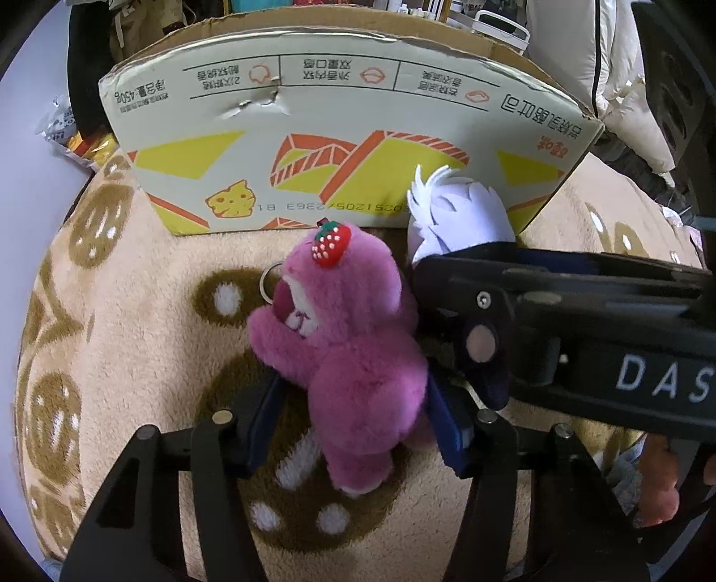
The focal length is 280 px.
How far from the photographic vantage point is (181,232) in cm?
14.1

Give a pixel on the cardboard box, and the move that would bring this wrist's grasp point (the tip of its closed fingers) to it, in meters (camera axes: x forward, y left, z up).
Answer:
[339, 147], offset (-0.025, 0.006, 0.096)

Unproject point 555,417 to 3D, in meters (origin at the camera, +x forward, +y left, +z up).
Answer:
(0.132, -0.132, -0.082)

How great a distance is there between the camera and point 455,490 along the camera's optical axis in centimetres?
11.4

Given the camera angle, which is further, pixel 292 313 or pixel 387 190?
pixel 387 190

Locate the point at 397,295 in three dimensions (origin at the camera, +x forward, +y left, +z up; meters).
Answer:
(0.101, -0.016, -0.001)

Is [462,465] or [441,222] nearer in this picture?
[462,465]

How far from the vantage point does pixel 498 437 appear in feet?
0.211

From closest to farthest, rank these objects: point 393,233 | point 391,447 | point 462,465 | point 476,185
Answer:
point 462,465, point 391,447, point 476,185, point 393,233

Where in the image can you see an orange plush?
(658, 483)

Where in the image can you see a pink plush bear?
(353, 358)

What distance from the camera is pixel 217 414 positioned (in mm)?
74

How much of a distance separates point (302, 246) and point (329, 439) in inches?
2.85

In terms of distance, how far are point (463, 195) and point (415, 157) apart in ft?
0.091

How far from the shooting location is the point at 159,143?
0.275ft

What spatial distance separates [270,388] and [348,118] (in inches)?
4.15

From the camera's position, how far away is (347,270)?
0.309 feet

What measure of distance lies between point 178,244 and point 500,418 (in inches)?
7.42

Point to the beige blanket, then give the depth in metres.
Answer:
(134,314), 0.129 metres

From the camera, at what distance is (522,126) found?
0.092m

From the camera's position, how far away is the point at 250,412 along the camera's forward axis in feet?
0.256
